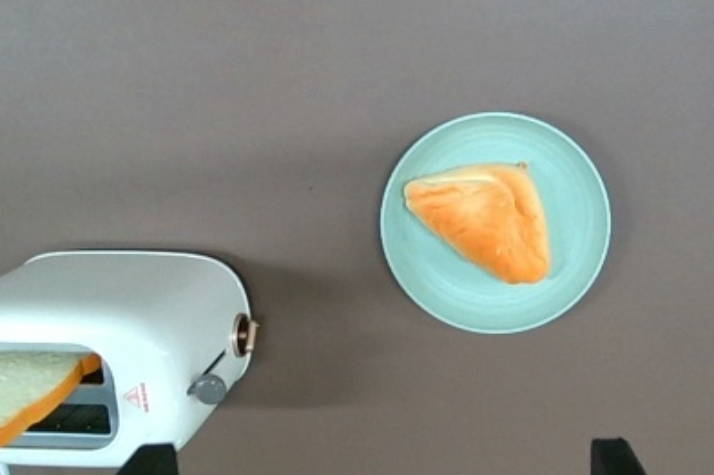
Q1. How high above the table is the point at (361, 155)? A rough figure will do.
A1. about 0 mm

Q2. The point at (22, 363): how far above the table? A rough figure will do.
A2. about 155 mm

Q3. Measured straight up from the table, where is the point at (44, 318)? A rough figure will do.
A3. about 152 mm

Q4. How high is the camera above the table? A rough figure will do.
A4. about 611 mm

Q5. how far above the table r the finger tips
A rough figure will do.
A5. about 473 mm

